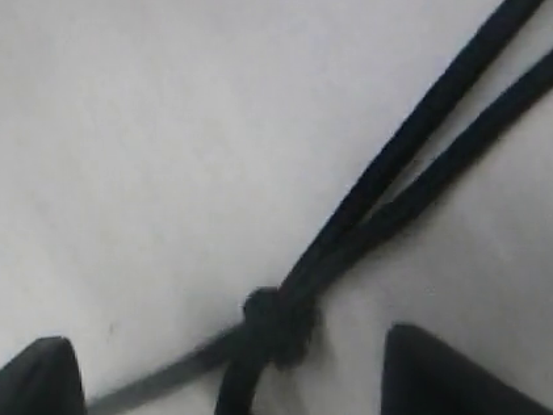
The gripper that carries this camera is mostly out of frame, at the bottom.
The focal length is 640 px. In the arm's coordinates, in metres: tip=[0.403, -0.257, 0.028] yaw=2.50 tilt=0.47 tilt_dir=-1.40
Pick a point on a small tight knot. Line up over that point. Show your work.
Small tight knot: pixel (267, 322)
Spot straight below the gripper: (293, 354)
Gap right in the image: about -0.007 m
Gap up in the image: about 0.009 m
Image right, in the arm's axes = (cos(yaw), sin(yaw)) = (cos(2.50), sin(2.50)) = (-0.801, 0.598)
Image up, in the arm's axes = (-sin(yaw), cos(yaw)) = (-0.598, -0.801)
Move = gap right * image right + gap up * image up = -0.007 * (-0.801, 0.598) + 0.009 * (-0.598, -0.801) = (0.000, -0.011) m
Target = tip + move = (0.403, -0.257) + (0.000, -0.011) = (0.403, -0.268) m
Length of the move = sqrt(0.000^2 + (-0.011)^2) = 0.011 m
Already lined up (within 0.02 m)? 0.011 < 0.02, so yes
